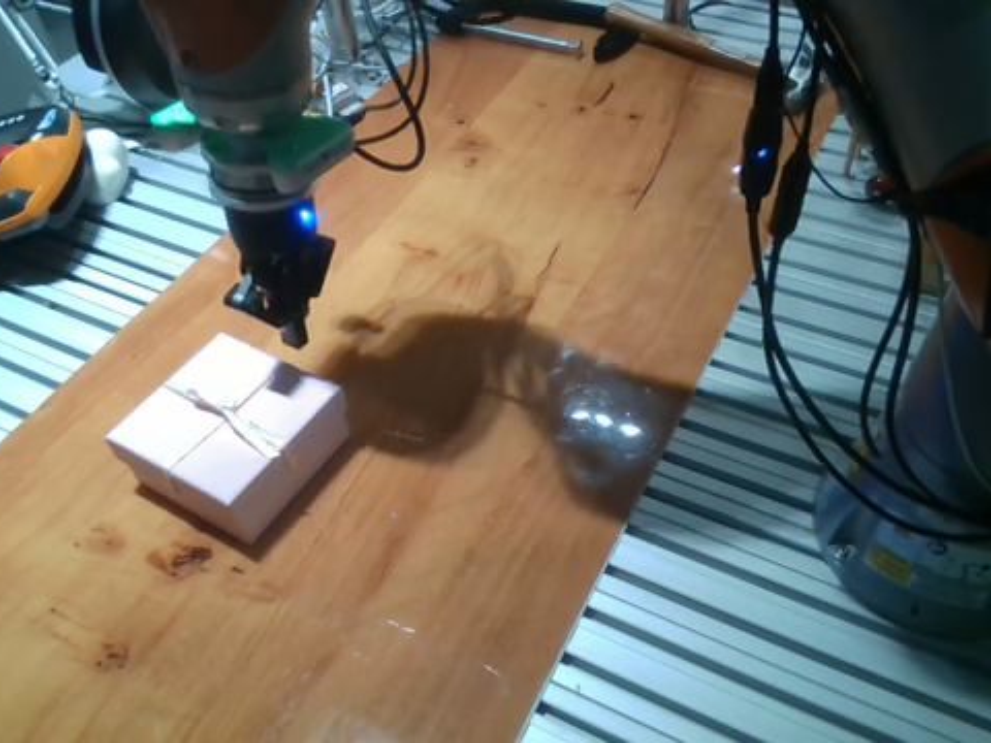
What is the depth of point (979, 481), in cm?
66.1
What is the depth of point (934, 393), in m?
0.680
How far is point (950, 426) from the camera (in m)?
0.669
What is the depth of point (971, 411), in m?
0.664
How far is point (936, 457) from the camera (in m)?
0.675
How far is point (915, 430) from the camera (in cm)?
68.7
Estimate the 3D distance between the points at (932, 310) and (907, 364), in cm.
4.3
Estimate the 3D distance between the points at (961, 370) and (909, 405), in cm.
4.4
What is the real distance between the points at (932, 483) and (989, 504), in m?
0.040
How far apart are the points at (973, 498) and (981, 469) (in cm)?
2.5
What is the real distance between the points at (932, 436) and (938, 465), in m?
0.021
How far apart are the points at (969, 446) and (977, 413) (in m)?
0.024
